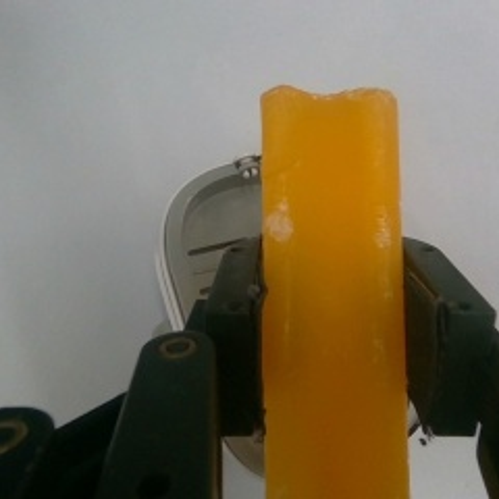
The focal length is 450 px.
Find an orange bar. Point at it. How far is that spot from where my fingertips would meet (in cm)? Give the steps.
Where the fingertips would meet: at (325, 284), depth ≈ 11.2 cm
Orange bar: at (331, 321), depth ≈ 8.7 cm
Ahead = object depth − fingertip depth = 8.7 − 11.2 = -2.5 cm
Right of the fingertips ≈ -0.1 cm
Down from the fingertips ≈ 0.5 cm
Straight-line distance = √(ahead² + right² + down²) = √((-2.5)² + (-0.1)² + 0.5²) = 2.6 cm
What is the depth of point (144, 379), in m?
0.06
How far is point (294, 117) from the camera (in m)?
0.09
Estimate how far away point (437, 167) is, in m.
0.24
